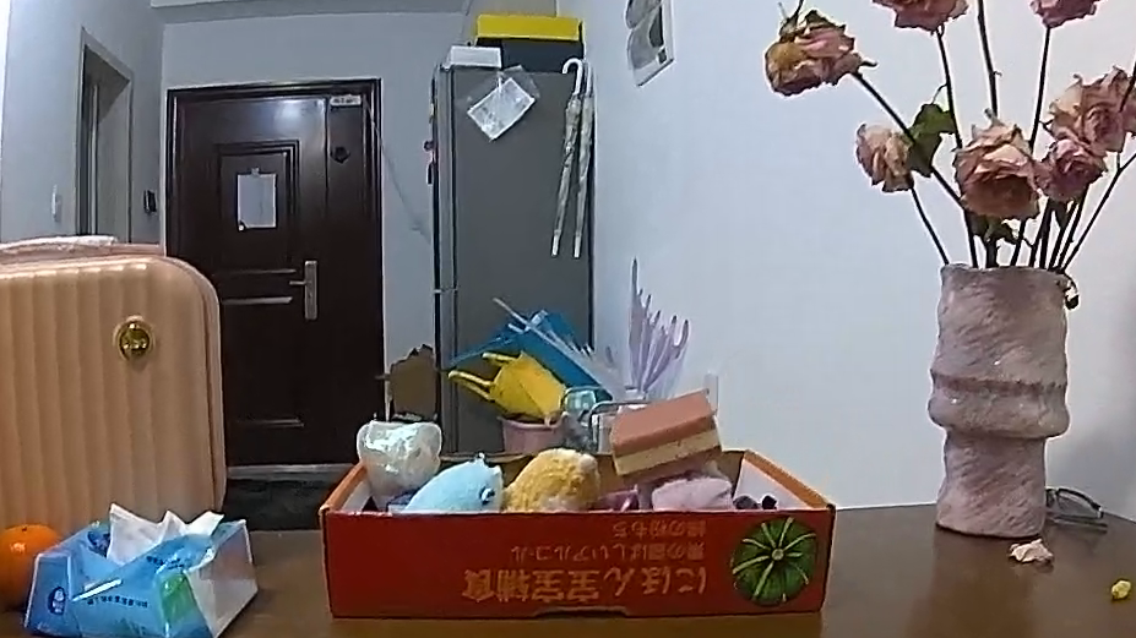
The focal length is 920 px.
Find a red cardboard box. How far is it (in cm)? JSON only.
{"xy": [574, 574], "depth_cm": 56.9}
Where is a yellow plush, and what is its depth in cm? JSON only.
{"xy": [554, 481], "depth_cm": 62.8}
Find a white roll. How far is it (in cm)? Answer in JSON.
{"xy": [396, 452], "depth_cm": 68.9}
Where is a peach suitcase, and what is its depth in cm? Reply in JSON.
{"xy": [63, 398], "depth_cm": 63.0}
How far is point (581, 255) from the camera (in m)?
3.255
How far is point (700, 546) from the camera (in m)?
0.562
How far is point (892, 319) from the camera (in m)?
1.275
